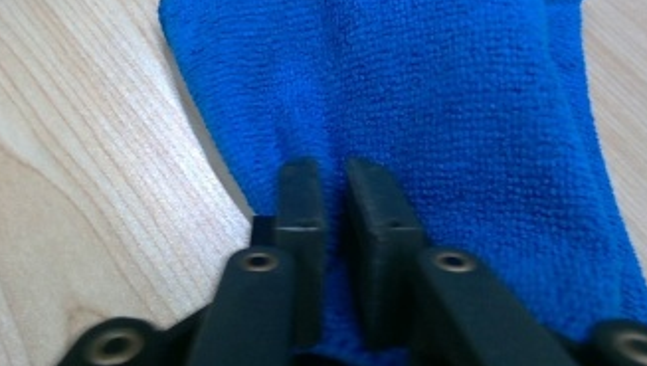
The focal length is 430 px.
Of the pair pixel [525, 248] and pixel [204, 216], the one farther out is pixel [204, 216].
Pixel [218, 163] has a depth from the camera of 114 mm.
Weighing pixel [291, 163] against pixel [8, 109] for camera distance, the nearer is pixel [291, 163].
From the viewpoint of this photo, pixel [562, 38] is 137 mm away.
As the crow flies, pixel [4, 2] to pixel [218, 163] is 99 mm.
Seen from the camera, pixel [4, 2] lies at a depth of 135 mm.
